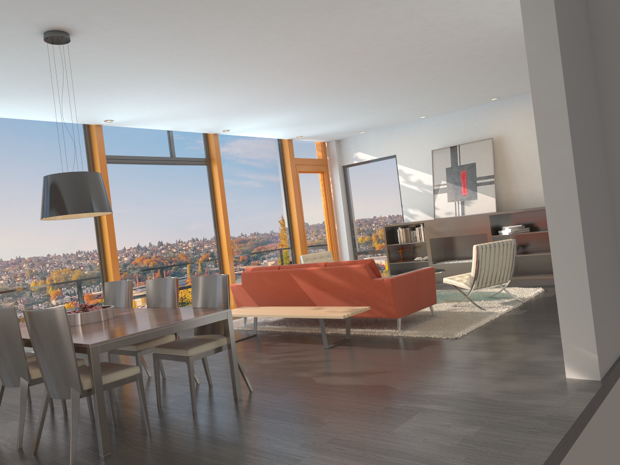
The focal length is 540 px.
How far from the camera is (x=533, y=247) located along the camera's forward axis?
9283 mm

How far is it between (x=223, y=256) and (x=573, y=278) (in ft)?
22.2

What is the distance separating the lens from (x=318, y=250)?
1159cm

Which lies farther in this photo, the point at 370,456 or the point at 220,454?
the point at 220,454

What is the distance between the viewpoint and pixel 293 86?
278 inches

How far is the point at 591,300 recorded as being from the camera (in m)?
3.65

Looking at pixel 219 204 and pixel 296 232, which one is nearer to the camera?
pixel 219 204

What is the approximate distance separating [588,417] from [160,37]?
448 centimetres

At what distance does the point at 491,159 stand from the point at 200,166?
5171mm

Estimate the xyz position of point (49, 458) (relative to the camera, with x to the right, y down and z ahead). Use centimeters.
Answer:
(-167, 148, 344)

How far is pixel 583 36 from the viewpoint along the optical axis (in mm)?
4238

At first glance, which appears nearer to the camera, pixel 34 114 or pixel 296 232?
pixel 34 114

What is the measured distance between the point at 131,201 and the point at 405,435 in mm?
6429

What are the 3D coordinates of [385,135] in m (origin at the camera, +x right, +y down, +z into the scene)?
(1.57, -1.91, 11.18)

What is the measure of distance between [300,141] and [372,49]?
5612 millimetres

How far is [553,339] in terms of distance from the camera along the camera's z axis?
4.85 metres

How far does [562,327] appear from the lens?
3.77 m

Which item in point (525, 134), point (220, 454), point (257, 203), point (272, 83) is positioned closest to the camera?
point (220, 454)

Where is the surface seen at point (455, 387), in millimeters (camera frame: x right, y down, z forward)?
(1046, 1149, 3872)

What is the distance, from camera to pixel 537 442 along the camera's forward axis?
111 inches

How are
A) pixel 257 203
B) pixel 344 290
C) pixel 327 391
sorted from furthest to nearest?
1. pixel 257 203
2. pixel 344 290
3. pixel 327 391

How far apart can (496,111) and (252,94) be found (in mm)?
4827

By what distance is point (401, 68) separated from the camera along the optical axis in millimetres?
6802
